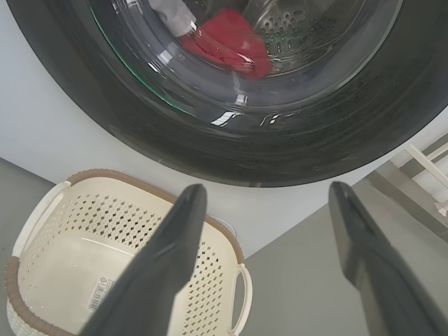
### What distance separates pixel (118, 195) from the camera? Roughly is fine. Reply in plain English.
In this image, the depth of pixel (118, 195) is roughly 510 mm.

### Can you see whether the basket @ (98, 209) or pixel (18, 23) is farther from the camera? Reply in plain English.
Comparing the basket @ (98, 209) with pixel (18, 23), the object at greater depth is the basket @ (98, 209).

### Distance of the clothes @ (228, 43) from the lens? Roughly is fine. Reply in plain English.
The range from the camera to the clothes @ (228, 43) is 437 mm.

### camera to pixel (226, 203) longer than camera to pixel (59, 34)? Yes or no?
Yes.

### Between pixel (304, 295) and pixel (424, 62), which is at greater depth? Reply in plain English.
Looking at pixel (304, 295) and pixel (424, 62), the one further back is pixel (304, 295).

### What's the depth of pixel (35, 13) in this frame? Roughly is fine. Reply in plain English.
From the lens, pixel (35, 13) is about 325 mm away.

